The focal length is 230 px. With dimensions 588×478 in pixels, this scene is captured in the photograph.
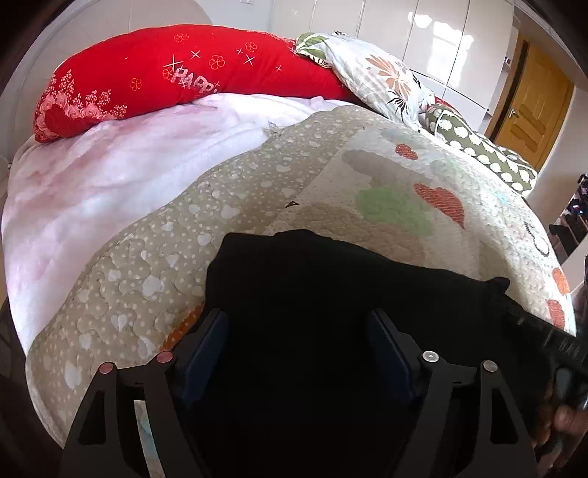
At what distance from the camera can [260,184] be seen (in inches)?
9.36

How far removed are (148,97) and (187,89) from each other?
0.331 feet

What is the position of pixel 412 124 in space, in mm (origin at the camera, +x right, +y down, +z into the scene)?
(324, -358, 499)

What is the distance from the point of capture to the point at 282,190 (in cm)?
23.5

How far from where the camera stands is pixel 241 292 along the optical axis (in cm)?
12.9

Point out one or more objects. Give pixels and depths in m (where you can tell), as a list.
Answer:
- black pants [331,301]: 0.127 m
- bed [110,206]: 0.191 m
- flowered pillow [370,77]: 0.437 m
- pale pink blanket [110,172]: 0.239 m
- long red pillow [191,70]: 0.353 m
- wooden door [533,106]

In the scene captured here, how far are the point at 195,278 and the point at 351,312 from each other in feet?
0.365

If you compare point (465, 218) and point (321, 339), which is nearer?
point (321, 339)

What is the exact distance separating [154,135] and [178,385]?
0.429 metres

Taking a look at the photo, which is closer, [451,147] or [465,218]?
[465,218]

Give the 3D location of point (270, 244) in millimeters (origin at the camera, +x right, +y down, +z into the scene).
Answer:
(-16, -5, 144)

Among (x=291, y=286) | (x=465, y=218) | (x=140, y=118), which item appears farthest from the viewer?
(x=140, y=118)

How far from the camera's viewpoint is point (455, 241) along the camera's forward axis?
232 millimetres

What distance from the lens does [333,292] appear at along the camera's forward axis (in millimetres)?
129

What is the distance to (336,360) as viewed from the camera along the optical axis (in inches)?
4.49

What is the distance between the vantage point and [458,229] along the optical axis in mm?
249

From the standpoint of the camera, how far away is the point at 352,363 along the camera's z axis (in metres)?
0.113

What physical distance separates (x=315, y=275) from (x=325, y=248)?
19mm
